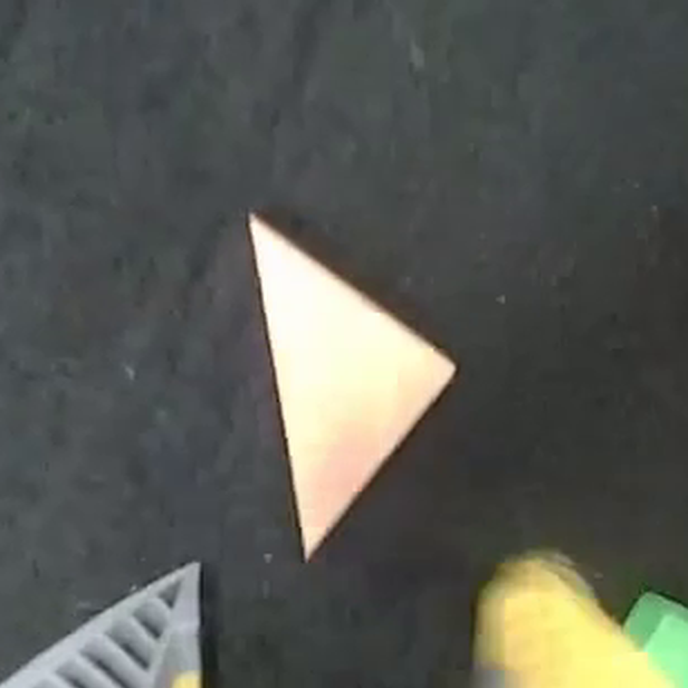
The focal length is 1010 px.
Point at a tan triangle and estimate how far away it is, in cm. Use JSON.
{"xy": [358, 378], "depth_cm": 14.0}
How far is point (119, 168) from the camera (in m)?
0.139
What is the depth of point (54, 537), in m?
0.154
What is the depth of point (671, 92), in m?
0.137
